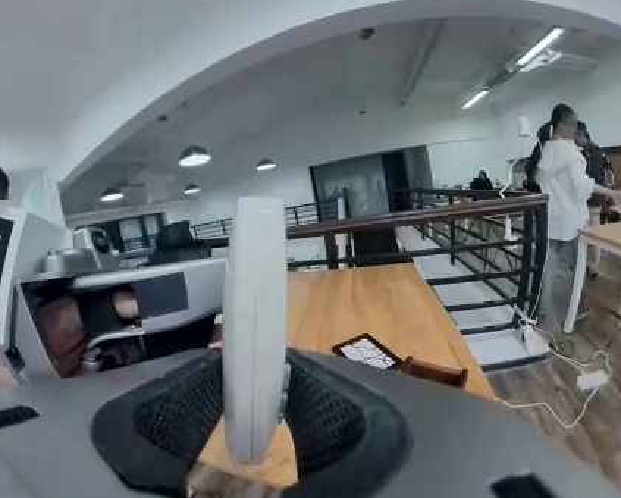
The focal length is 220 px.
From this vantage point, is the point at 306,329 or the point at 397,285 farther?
the point at 397,285

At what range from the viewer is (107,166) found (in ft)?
12.758

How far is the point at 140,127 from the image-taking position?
4.979 ft

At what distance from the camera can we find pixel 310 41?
1145 mm

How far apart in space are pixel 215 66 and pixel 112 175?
17.557 ft

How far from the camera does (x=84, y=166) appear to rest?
68.02 inches

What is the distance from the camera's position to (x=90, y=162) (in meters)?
1.699

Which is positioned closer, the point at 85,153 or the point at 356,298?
the point at 356,298

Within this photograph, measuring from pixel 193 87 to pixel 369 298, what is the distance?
1.822 metres

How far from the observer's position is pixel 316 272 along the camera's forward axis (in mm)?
1230

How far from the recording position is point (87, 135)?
1481 millimetres

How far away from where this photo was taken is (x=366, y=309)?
31.08 inches

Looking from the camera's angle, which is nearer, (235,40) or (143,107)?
(235,40)

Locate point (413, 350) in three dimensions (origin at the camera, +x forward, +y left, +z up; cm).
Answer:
(54.9, -27.1, -25.6)

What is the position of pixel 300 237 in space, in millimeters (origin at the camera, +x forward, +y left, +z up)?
(1366, 61, 71)

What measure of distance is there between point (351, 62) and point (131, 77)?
150.32 inches

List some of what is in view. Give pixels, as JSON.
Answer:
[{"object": "remote control", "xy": [254, 301]}]

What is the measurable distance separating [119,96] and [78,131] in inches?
37.61
